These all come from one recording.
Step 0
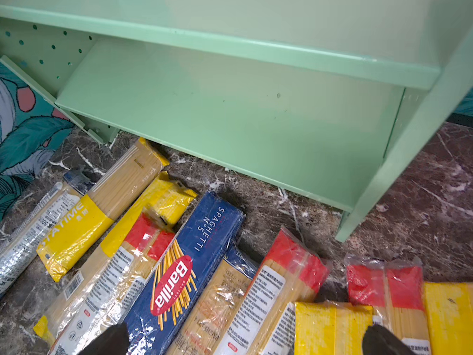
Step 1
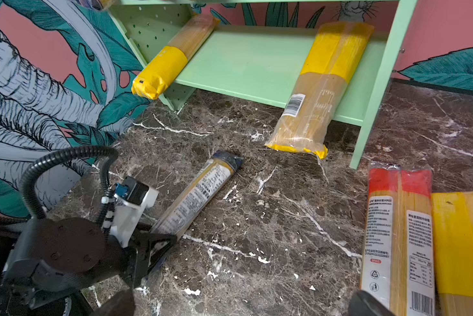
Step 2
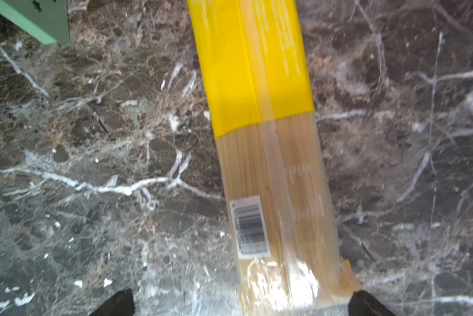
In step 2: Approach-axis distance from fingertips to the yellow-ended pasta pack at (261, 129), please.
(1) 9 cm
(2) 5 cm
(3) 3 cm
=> 1
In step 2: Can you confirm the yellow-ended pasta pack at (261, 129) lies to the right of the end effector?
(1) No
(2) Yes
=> 2
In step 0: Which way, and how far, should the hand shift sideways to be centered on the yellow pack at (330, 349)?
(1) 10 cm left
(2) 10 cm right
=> 2
